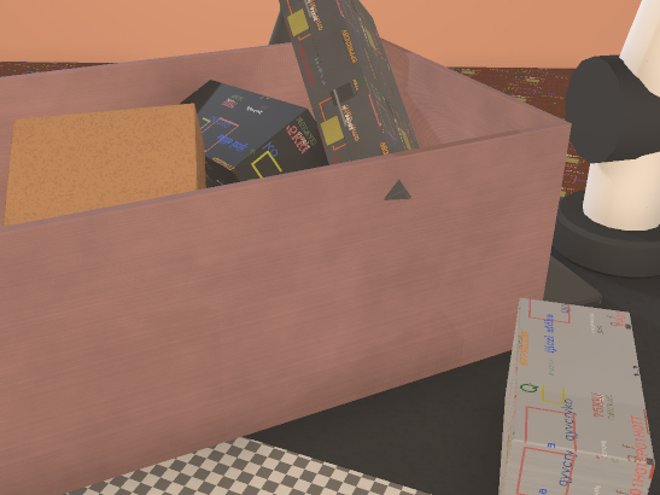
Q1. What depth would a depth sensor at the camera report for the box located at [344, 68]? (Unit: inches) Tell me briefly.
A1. The camera is separated from the box located at [344, 68] by 19.7 inches.

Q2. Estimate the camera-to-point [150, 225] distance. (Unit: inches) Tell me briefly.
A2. Measured from the camera, point [150, 225] is 16.0 inches away.

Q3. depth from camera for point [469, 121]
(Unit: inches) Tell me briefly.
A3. The estimated depth of point [469, 121] from the camera is 23.6 inches.

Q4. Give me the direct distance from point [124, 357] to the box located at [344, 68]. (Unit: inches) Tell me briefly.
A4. As the crow flies, point [124, 357] to the box located at [344, 68] is 8.7 inches.

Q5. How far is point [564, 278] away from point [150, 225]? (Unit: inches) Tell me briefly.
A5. The straight-line distance between point [564, 278] and point [150, 225] is 15.0 inches.

